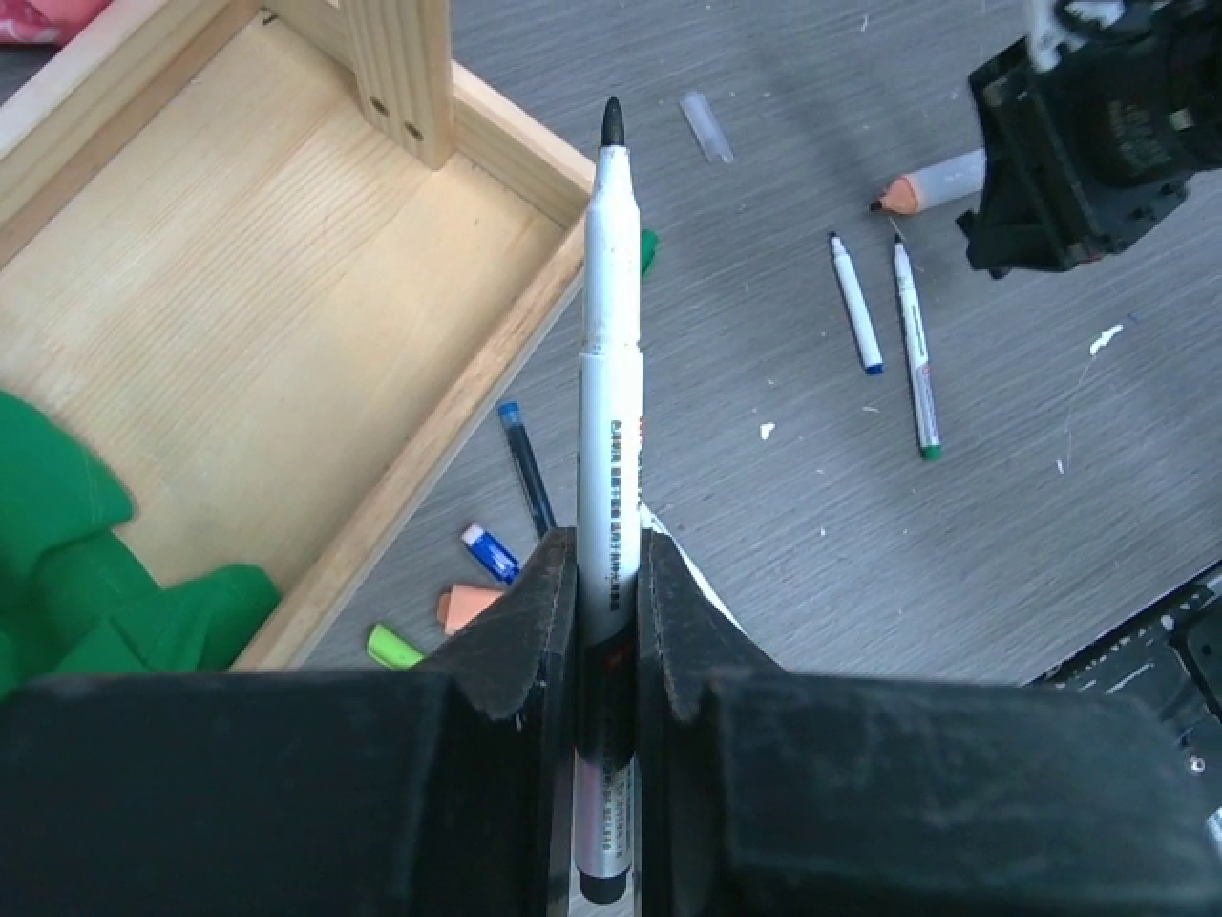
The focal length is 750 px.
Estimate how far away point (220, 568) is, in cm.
32.3
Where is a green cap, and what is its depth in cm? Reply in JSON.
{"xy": [388, 648], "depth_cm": 34.8}
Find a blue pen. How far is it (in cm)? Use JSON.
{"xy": [485, 549], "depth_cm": 36.2}
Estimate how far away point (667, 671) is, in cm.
8.0
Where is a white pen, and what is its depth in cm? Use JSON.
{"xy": [863, 329], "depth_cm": 42.3}
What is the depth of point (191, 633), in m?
0.302
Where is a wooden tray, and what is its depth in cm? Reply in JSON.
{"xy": [273, 306], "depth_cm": 36.6}
